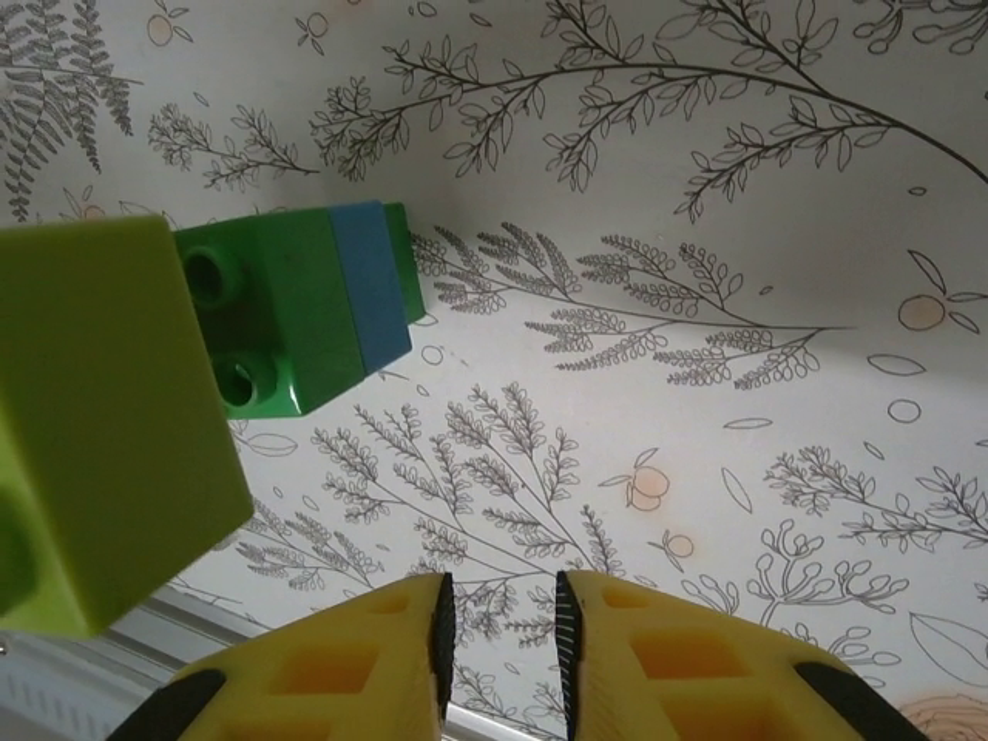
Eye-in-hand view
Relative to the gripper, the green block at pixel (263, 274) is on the left.
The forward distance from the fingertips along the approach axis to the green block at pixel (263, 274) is 0.8 inches.
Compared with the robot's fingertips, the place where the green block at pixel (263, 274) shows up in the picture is higher.
